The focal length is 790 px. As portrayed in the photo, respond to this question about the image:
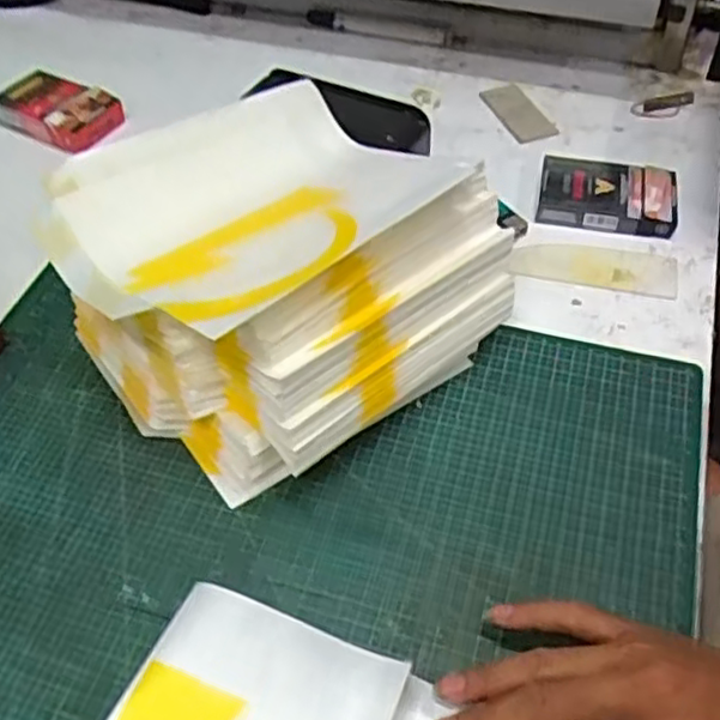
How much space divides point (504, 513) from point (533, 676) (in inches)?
3.94

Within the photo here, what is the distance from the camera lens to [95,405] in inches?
18.94

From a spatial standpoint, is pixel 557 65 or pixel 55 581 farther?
pixel 557 65

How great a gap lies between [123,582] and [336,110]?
34.5 centimetres

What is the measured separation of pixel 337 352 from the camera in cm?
40.2

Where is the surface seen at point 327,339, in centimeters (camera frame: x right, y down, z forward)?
(-1.6, -1.0, 40.4)

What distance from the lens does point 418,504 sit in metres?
0.431

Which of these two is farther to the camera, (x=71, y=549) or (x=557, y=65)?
(x=557, y=65)

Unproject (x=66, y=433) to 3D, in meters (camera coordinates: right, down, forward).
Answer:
(-0.174, 0.043, 0.471)

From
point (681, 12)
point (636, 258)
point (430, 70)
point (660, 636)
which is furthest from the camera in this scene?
point (430, 70)

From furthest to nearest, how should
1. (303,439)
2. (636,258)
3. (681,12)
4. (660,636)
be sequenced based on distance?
(681,12)
(636,258)
(303,439)
(660,636)

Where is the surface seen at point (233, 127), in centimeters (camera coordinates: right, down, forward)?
(-7.9, -14.5, 49.3)

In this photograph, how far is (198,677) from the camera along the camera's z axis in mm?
339

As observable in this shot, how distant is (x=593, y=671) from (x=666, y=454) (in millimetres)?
160

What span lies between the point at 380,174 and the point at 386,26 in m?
0.361

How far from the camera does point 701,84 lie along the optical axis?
2.367 feet

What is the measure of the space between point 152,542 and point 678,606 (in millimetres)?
273

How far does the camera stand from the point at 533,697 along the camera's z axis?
0.329 metres

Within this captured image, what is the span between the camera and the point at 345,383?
1.356ft

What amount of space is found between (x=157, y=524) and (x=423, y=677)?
0.535 feet

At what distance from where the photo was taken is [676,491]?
0.432 m

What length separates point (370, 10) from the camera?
761 millimetres
